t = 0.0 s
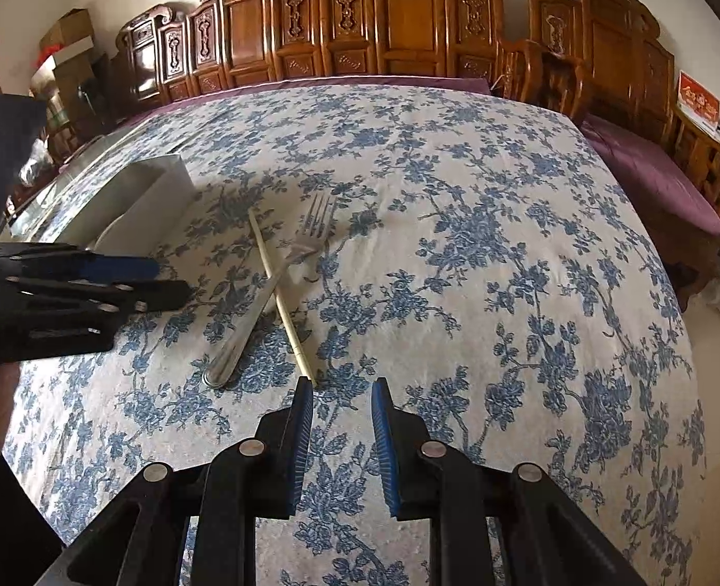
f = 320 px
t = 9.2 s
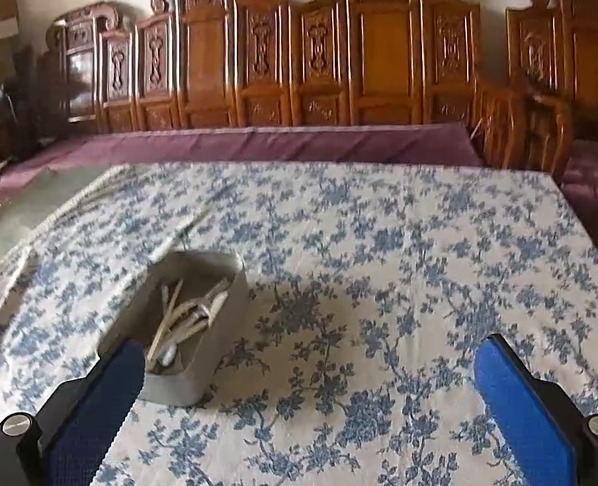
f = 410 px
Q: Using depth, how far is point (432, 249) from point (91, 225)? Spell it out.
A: Sixty-five centimetres.
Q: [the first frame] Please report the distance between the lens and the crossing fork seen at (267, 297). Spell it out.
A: Twenty-two centimetres.
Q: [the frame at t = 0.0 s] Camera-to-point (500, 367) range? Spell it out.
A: Eighteen centimetres.
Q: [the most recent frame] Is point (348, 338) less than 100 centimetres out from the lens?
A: Yes.
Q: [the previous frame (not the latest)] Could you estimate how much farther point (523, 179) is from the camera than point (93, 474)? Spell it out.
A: Seventeen centimetres.
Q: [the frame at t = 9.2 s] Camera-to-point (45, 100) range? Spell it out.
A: One hundred seventy-seven centimetres.
